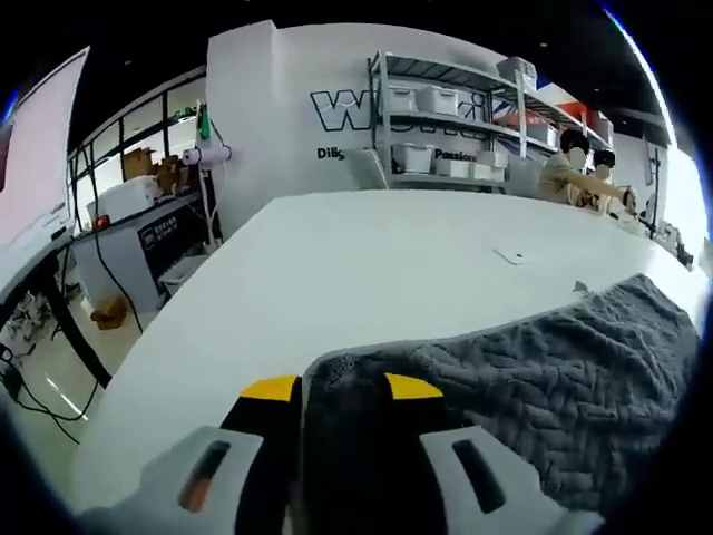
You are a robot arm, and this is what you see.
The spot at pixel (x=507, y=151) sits 2.43 m from the camera.
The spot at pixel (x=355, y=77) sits 2.06 m from the camera.
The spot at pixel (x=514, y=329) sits 0.15 m from the camera.
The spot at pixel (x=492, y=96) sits 2.06 m from the camera.
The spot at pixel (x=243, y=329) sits 0.19 m from the camera.
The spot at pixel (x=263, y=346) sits 0.17 m from the camera.
